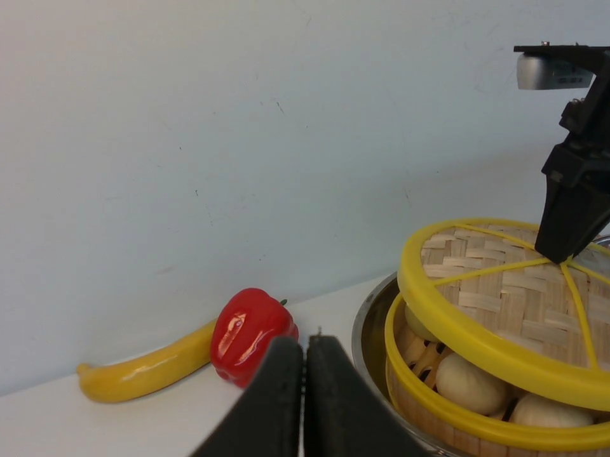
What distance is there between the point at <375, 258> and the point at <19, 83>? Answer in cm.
Approximately 40.0 cm.
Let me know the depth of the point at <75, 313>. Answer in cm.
Approximately 56.7 cm.
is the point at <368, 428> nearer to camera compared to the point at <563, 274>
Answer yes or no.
Yes.
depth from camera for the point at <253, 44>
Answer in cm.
Approximately 51.6 cm.
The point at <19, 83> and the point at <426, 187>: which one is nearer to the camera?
The point at <19, 83>.
